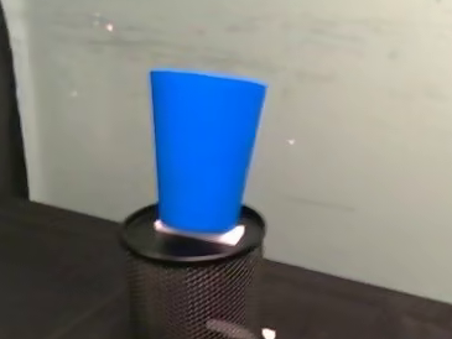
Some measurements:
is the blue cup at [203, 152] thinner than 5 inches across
Yes
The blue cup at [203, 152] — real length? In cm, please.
Maybe 8 centimeters.
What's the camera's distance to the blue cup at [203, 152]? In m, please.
0.24 meters.
